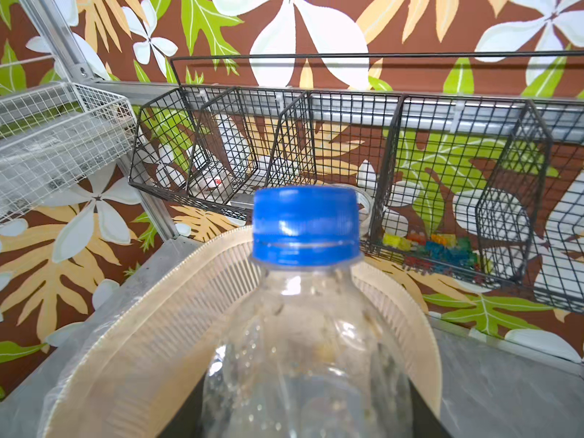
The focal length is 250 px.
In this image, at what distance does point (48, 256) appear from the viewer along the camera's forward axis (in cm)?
52.7

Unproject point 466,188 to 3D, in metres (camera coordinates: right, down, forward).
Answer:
(0.239, -0.039, 0.329)

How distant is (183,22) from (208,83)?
0.078m

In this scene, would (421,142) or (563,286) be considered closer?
(421,142)

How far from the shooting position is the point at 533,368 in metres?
0.409

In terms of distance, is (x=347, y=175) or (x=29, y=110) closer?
(x=347, y=175)

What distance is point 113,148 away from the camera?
0.441m

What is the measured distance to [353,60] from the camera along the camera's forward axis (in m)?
0.292

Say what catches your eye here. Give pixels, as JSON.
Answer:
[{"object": "clear blue-capped bottle", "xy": [303, 342]}]

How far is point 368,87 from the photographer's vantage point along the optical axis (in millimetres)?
302

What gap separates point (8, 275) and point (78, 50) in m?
0.417

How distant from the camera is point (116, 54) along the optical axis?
0.443 m

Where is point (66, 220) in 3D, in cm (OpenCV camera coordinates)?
(-48.5, 0.3, 54.3)

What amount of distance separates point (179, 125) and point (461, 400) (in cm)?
67.3

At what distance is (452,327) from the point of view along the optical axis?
1.578ft

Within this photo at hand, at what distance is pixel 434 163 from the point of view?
0.324 m

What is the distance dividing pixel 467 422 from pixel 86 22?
34.44 inches

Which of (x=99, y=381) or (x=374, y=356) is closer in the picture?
(x=374, y=356)
